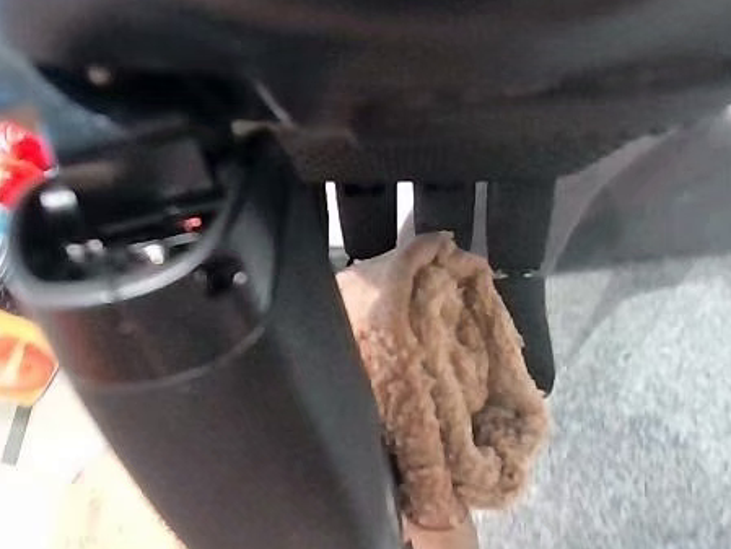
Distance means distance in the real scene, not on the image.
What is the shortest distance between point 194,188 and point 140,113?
0.40 inches

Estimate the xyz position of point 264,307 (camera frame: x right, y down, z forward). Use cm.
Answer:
(-1.3, 0.4, 6.6)

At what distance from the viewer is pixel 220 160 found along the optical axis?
68mm

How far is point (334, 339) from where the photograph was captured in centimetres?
8.4

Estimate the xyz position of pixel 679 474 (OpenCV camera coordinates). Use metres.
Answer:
(0.275, 0.174, 0.401)

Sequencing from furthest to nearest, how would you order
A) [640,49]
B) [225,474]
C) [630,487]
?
1. [630,487]
2. [225,474]
3. [640,49]

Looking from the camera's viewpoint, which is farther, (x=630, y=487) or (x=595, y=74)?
(x=630, y=487)

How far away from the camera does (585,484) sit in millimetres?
445

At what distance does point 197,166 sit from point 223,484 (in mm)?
46

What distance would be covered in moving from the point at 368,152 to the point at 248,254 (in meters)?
0.03

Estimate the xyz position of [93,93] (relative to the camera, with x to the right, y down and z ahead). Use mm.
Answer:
(-30, -20, 60)

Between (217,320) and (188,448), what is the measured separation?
0.02m

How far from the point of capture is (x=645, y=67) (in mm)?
52

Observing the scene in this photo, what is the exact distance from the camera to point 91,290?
0.06m

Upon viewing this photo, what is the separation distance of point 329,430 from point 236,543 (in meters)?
0.03

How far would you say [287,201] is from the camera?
0.245ft

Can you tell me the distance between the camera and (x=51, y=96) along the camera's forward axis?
0.06 metres

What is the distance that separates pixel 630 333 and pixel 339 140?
505mm

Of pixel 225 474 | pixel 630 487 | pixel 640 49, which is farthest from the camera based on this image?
pixel 630 487

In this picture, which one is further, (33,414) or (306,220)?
(33,414)

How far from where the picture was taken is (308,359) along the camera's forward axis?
0.248 feet

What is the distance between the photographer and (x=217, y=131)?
66mm
